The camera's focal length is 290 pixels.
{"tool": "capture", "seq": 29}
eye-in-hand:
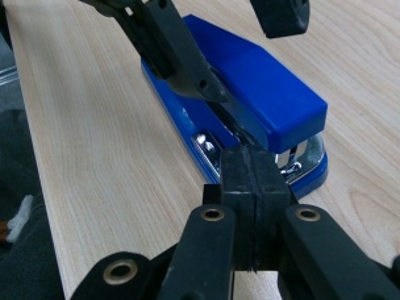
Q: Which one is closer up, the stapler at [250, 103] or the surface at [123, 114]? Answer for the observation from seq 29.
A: stapler at [250, 103]
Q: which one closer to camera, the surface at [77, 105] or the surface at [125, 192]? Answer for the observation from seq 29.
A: surface at [125, 192]
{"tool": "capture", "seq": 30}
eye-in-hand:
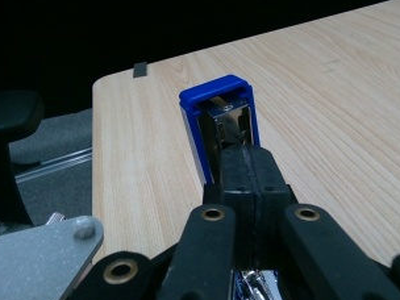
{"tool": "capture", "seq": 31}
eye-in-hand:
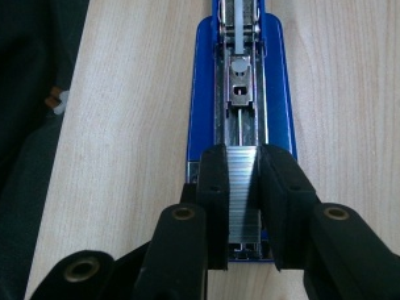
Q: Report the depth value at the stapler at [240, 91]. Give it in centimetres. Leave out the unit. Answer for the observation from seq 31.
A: 13.1
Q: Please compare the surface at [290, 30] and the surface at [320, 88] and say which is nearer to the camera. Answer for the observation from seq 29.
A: surface at [290, 30]
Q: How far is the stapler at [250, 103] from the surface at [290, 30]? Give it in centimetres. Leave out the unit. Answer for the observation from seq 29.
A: 4.5
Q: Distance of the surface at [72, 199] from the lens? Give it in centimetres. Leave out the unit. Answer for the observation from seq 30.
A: 115.7
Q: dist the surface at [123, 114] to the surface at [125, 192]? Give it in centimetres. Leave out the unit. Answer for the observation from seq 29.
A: 5.4
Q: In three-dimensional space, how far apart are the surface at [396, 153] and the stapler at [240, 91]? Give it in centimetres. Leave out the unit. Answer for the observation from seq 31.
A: 9.1
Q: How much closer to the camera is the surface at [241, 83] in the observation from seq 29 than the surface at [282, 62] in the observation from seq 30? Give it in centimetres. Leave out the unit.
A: 28.5
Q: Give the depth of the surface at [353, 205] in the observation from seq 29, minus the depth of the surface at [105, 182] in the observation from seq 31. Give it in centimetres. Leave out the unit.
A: -3.5
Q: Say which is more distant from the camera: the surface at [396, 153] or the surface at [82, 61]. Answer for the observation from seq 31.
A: surface at [82, 61]
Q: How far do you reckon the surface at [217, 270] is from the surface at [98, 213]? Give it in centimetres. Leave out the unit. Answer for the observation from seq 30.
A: 21.1
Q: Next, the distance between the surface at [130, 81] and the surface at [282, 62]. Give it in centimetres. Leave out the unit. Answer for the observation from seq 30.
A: 21.7
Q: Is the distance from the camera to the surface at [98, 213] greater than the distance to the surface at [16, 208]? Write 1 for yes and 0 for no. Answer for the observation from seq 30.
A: 0
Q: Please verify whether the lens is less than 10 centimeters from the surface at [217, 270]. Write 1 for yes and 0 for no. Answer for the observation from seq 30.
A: 1
